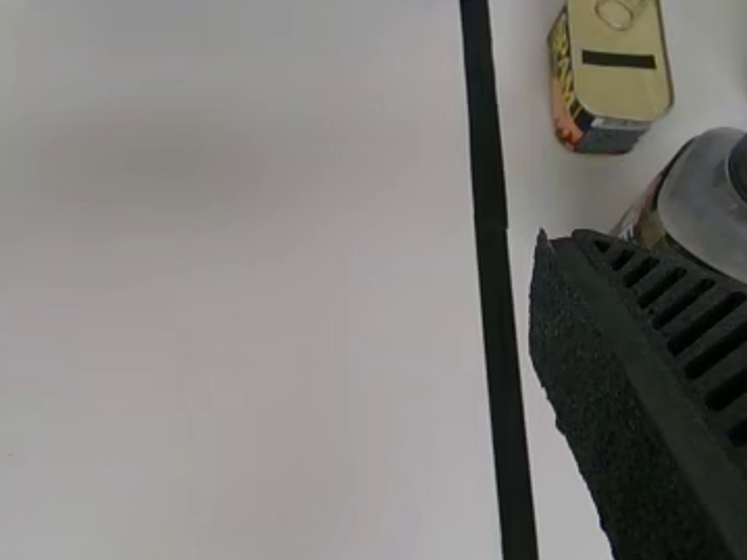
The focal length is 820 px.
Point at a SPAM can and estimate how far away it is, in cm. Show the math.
Location: (610, 90)
Edges: (552, 65), (666, 61)
Size in pixels = sqrt((666 - 552)^2 + (65 - 61)^2) = 114 px
Actual size: about 6.3 cm
Distance from the camera = focal length * actual size / size in pixels = 820 * 6.3 / 114 = 45.3 cm
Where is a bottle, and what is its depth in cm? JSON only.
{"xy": [739, 202], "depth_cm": 31.7}
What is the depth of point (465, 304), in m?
0.451
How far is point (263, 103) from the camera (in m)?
0.502
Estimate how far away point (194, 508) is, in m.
0.404
